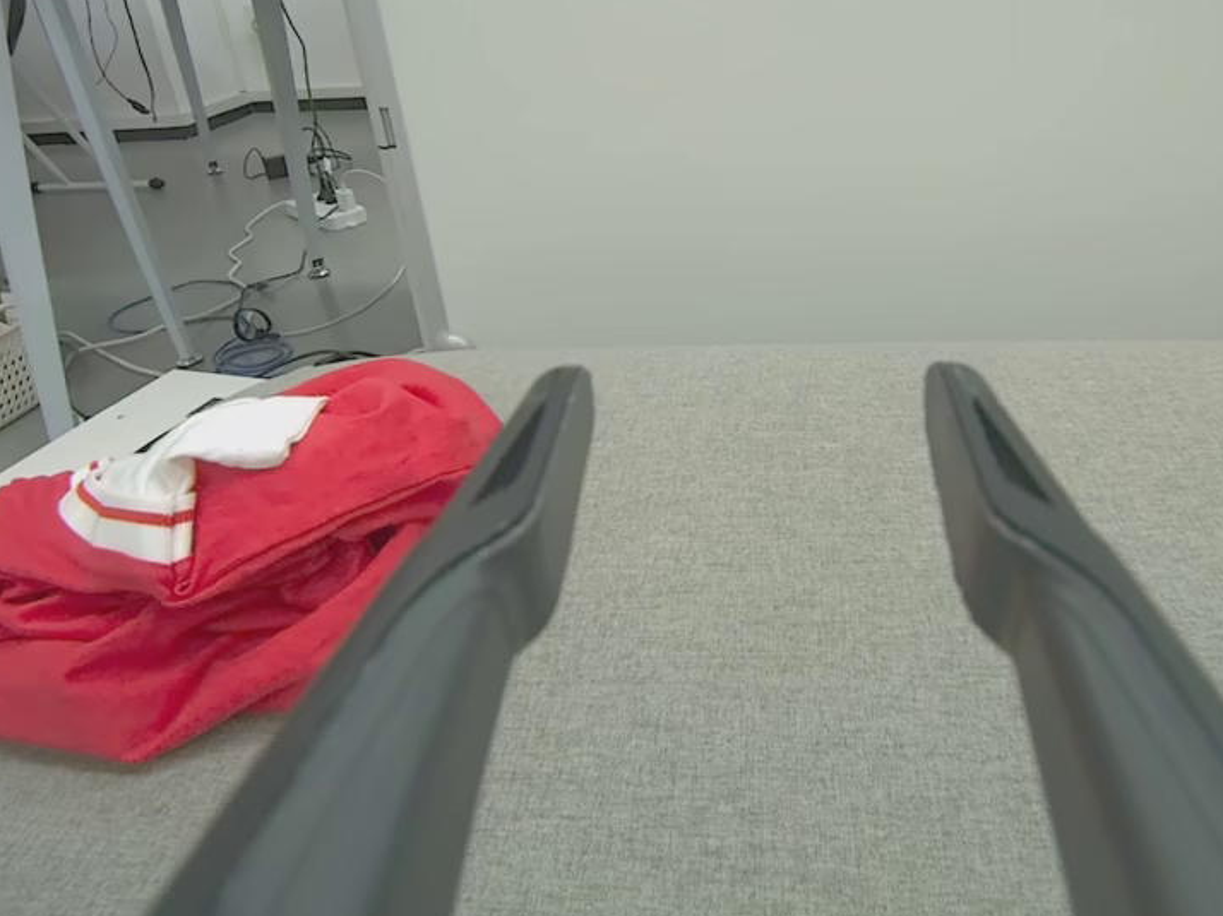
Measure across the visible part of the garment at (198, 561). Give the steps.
Actual size ~ 9.0 cm
Opposite edges: (154, 439), (253, 713)
Size in the image = sqrt((253 - 154)**2 + (713 - 439)**2) = 291 px
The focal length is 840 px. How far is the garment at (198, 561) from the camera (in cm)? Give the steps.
Depth = focal length * actual size / size in the image = 840 * 9.0 / 291 = 26.0 cm
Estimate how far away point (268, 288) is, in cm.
162.1
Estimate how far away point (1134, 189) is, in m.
0.67
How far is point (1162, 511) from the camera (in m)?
0.32
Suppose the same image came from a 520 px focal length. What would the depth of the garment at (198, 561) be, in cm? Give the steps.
Depth = focal length * actual size / size in the image = 520 * 9.0 / 291 = 16.1 cm
